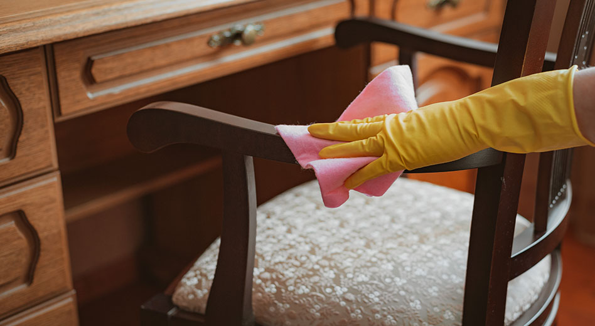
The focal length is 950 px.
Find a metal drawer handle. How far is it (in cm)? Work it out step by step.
Position in the image: (237, 35)
Edges: (207, 42), (263, 29)
Apparent span = √((263 - 207)² + (42 - 29)²) = 57 px
Physical span ≈ 8.8 cm
Distance from the camera = focal length × physical span / apparent span = 950 × 8.8 / 57 = 146.7 cm
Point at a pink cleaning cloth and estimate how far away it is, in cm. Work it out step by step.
Position in the image: (361, 108)
Edges: (318, 183), (408, 66)
Apparent span = √((408 - 318)² + (183 - 66)²) = 148 px
Physical span ≈ 16.6 cm
Distance from the camera = focal length × physical span / apparent span = 950 × 16.6 / 148 = 106.6 cm
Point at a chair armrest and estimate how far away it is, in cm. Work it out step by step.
Position in the image: (240, 134)
Edges: (130, 121), (499, 162)
Apparent span = √((499 - 130)² + (162 - 121)²) = 371 px
Physical span ≈ 43.1 cm
Distance from the camera = focal length × physical span / apparent span = 950 × 43.1 / 371 = 110.4 cm
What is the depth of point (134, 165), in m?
1.766
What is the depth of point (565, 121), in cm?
98.0
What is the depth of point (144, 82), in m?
1.356
